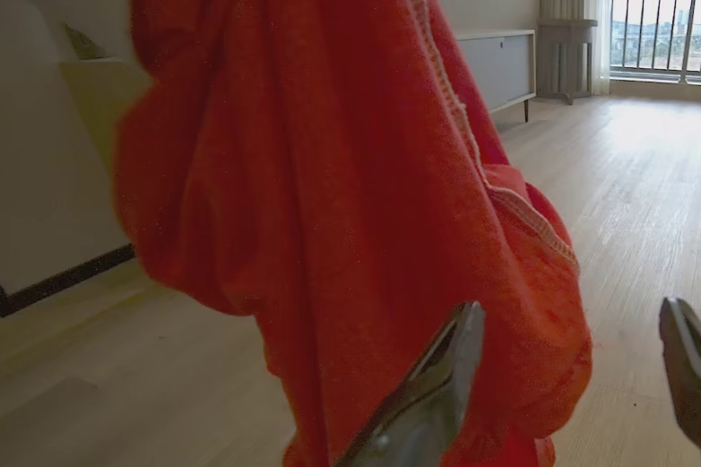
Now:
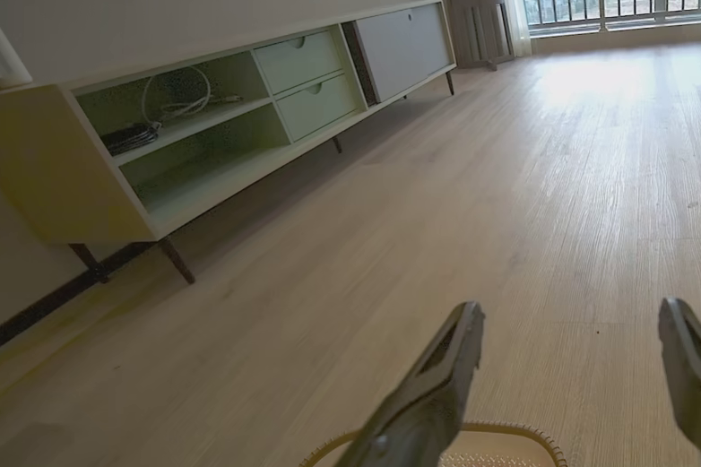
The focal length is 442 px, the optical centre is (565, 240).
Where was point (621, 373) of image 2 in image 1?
[654, 457]
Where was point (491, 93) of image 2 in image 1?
[564, 127]
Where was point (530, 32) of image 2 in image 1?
[610, 73]
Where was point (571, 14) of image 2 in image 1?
[653, 60]
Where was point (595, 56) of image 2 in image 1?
[670, 106]
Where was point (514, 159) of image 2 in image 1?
[574, 197]
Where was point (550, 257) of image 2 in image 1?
[596, 310]
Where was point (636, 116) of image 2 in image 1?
out of view
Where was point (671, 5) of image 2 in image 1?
out of view
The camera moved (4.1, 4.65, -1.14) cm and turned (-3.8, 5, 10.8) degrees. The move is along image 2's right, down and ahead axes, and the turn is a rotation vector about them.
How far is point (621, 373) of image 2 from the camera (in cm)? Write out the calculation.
In image 1: (654, 457)
Lens distortion: small
Corrected for the turn = (654, 457) rotated by (3.8, -5, -10.8) degrees = (647, 403)
Disparity in y = 403 - 373 = 30 px
Pixels from centre = 403 - 240 = 163 px
Depth = (focal length × move down - pixels from centre × move ahead) / disparity = (442 × 4.65 - 163 × (-1.14)) / 30 = (2055.3 - (-185.82)) / 30 = 2241.12 / 30 = 74.7 cm
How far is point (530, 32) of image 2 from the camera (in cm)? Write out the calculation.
In image 1: (610, 73)
Lens distortion: small
Corrected for the turn = (610, 73) rotated by (3.8, -5, -10.8) degrees = (537, 37)
Disparity in x = 537 - 530 = 7 px, too small to triangulate
Depth ≈ 366.7 cm
